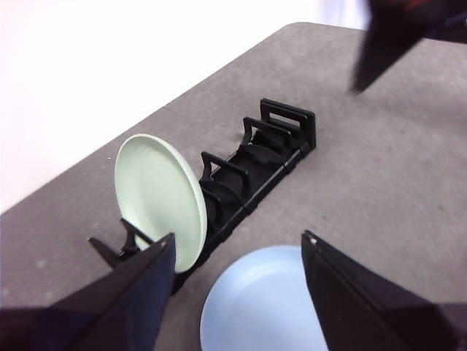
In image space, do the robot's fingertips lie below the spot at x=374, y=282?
no

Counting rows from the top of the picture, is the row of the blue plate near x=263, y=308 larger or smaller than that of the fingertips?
larger

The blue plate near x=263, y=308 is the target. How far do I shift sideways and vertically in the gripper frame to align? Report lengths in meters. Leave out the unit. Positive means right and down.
(0.031, 0.238)

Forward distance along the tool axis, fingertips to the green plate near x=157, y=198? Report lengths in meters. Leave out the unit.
0.330

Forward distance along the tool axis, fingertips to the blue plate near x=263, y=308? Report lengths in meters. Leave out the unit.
0.227

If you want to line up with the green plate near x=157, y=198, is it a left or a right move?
left

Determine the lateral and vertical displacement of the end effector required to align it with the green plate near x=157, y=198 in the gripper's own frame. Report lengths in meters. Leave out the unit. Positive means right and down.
(-0.120, 0.130)

